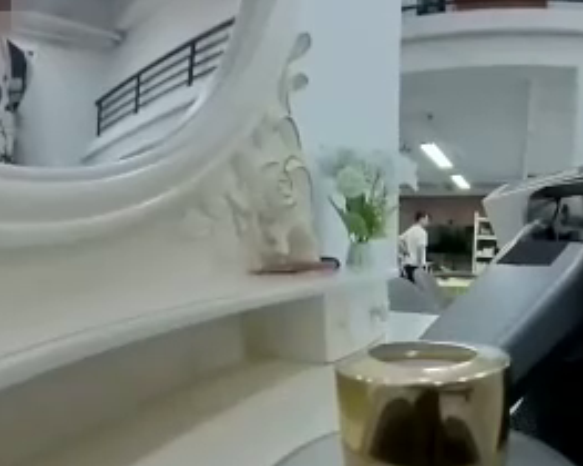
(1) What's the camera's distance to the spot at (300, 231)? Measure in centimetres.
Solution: Maybe 42.2 cm.
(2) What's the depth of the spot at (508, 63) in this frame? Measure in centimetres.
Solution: About 236.0 cm.
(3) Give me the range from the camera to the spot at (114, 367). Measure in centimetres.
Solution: 25.2 cm from the camera.
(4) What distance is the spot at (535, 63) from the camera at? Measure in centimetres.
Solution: Roughly 223.6 cm.
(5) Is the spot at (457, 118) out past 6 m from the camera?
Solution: nope
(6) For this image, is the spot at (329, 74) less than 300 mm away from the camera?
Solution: nope
